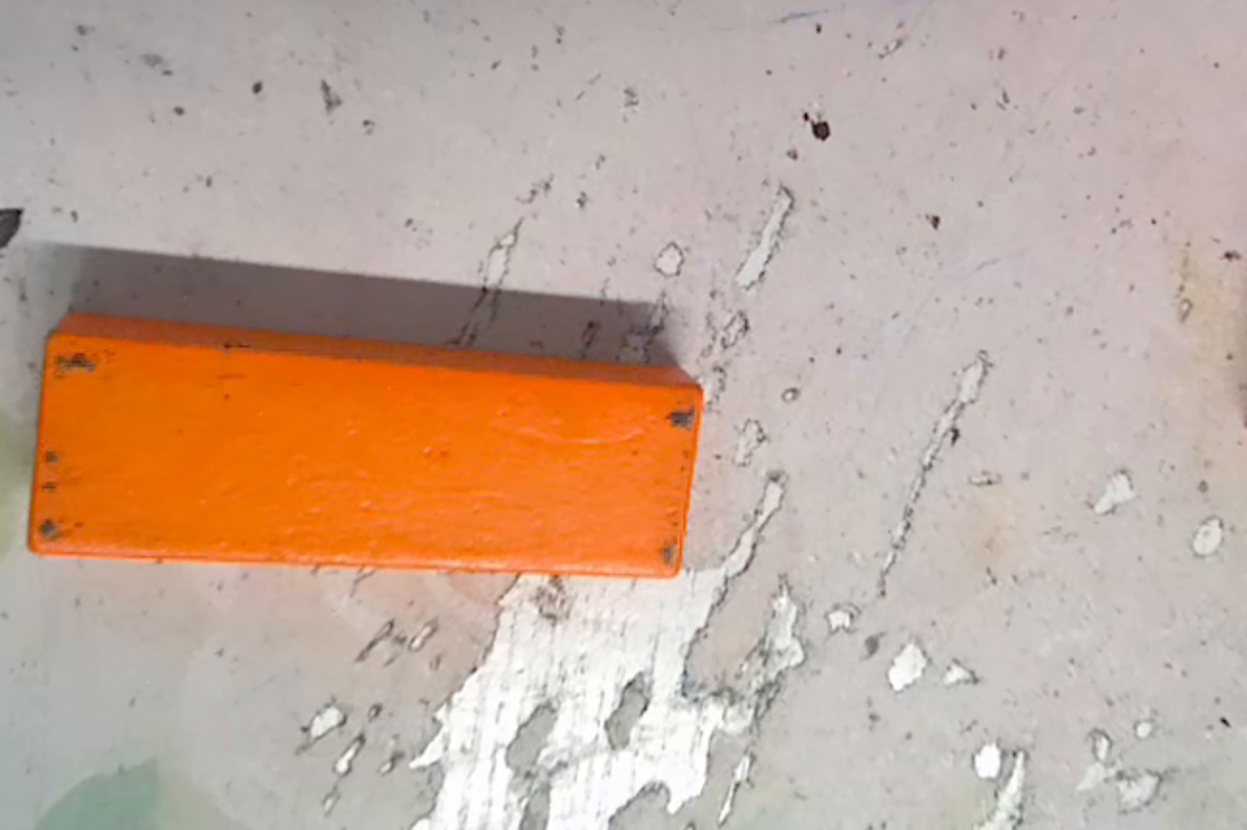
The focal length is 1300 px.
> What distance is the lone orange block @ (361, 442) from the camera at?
7.1 in
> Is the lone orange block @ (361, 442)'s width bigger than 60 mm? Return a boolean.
false
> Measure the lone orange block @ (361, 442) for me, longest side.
3.5 in
